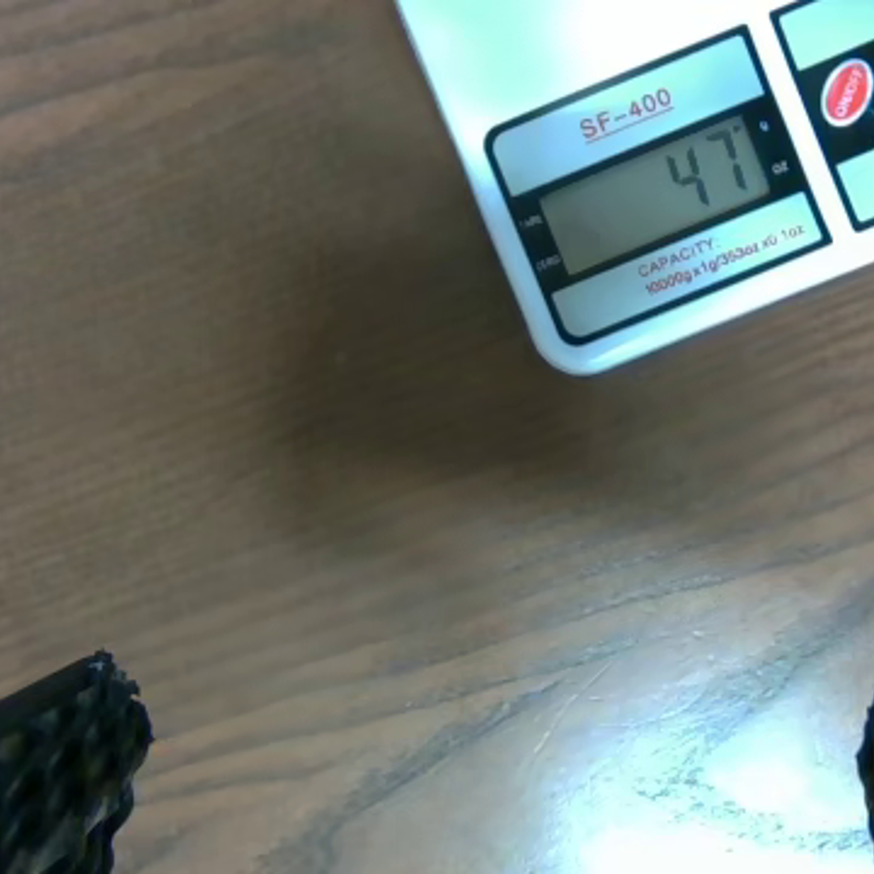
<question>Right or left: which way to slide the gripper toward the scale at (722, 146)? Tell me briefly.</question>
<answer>Going by the photo, right.</answer>
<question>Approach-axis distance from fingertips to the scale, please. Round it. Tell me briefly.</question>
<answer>Something like 12 cm.</answer>
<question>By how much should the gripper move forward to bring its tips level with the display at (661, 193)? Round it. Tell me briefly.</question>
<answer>12 cm or so.</answer>
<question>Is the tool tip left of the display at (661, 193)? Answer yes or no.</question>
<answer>Yes</answer>
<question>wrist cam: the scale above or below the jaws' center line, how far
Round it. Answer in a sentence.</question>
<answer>Shift 5 cm up to line up.</answer>
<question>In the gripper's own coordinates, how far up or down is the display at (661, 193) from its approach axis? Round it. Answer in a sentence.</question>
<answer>It's 4 cm up in the gripper's frame.</answer>
